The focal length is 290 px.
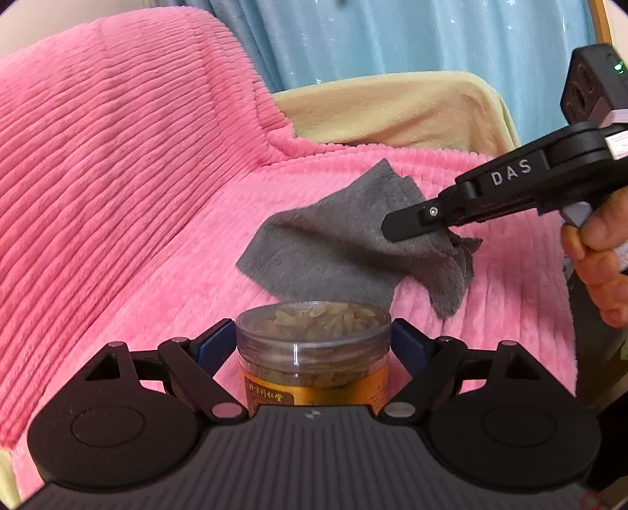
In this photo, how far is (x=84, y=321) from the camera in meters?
0.300

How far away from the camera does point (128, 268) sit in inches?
14.89

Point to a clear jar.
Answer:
(313,349)

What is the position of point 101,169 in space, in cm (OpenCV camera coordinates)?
(-29.7, -12.4, 31.6)

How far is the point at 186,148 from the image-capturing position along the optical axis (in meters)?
0.476

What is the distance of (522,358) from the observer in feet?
0.248

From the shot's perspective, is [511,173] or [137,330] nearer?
[511,173]

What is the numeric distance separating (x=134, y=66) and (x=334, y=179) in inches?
16.04

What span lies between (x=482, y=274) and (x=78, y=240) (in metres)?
0.466

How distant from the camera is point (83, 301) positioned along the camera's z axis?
30.0 centimetres

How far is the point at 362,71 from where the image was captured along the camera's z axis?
58.6 cm

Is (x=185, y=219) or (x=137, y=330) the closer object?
(x=137, y=330)

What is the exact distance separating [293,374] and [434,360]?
0.051 m

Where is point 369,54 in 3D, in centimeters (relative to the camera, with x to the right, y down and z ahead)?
(11.1, -46.7, 55.9)

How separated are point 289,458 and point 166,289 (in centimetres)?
38.5

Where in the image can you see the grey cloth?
(337, 251)

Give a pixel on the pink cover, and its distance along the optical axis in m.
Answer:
[117,165], 0.345 m

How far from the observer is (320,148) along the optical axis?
59.9 cm

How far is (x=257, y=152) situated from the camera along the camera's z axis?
60.6 centimetres

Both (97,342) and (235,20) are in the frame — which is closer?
(97,342)
